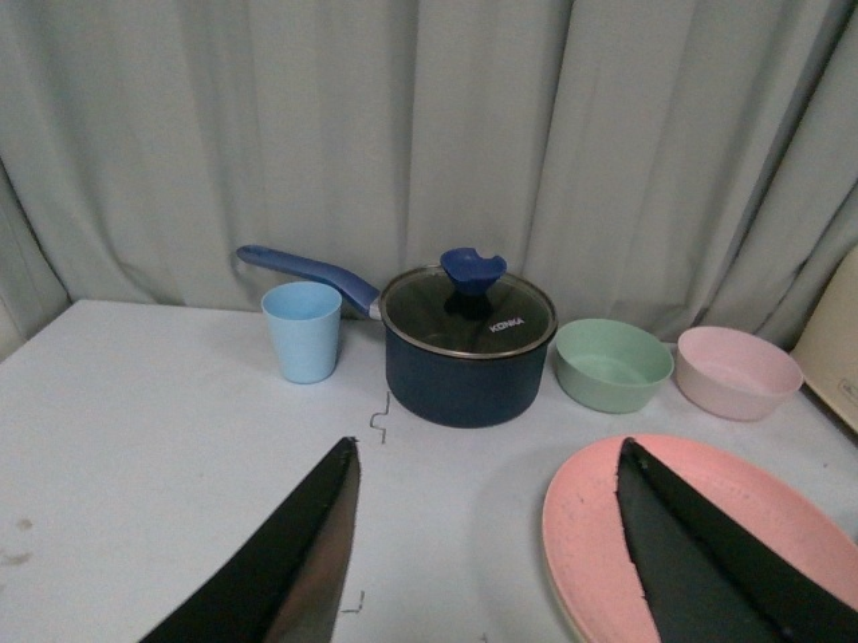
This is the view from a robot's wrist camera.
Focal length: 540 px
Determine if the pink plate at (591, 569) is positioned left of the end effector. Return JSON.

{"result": false}

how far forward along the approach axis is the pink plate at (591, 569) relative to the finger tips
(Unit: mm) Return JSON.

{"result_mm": 160}

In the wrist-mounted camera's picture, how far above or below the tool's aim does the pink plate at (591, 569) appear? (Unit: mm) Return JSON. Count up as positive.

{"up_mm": -262}

